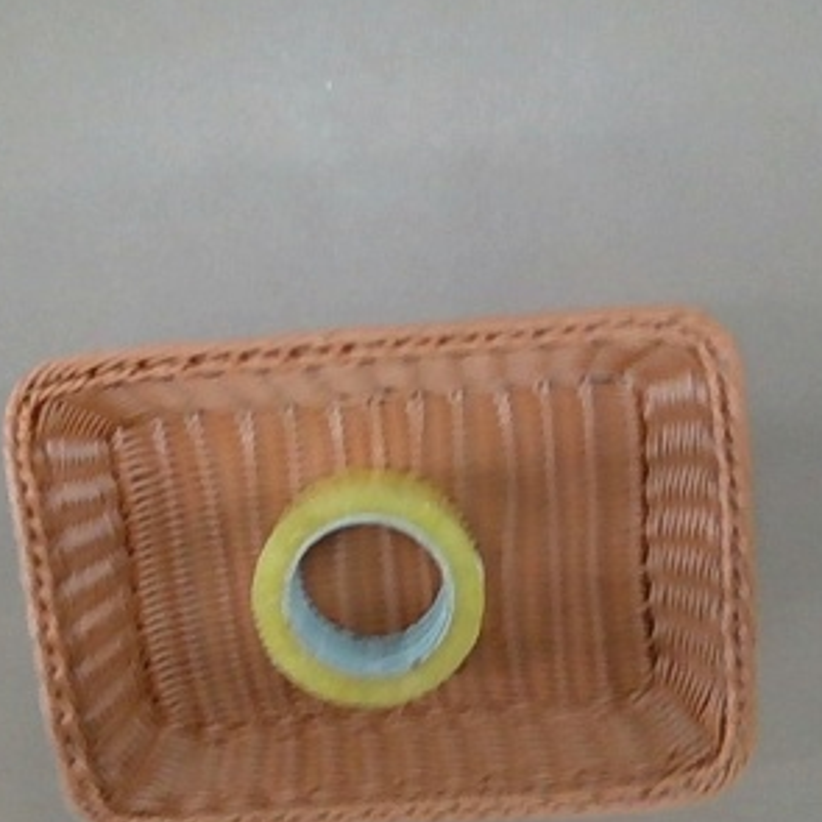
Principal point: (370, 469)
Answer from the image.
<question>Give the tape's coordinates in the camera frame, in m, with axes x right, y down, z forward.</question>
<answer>-0.018, 0.098, 0.542</answer>
